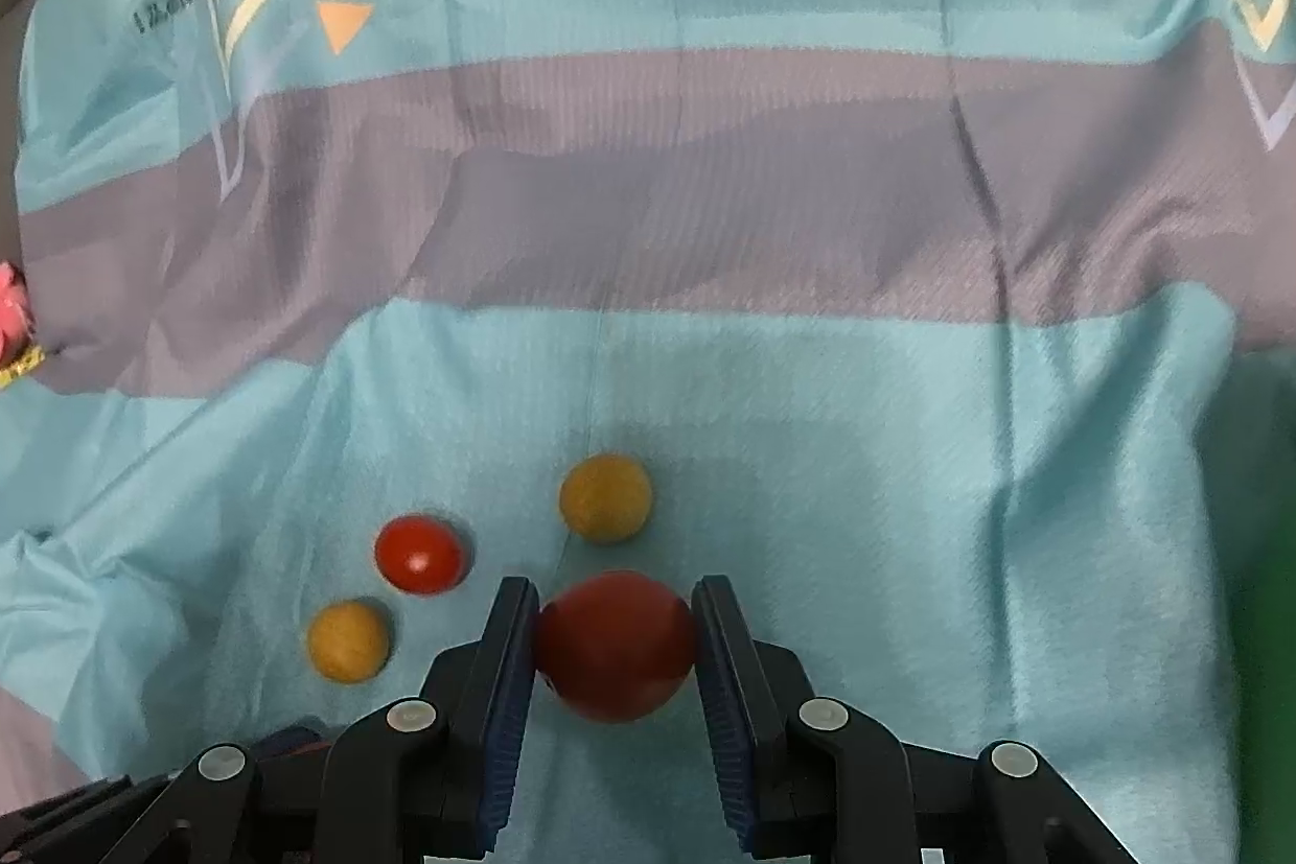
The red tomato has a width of 0.029 m.
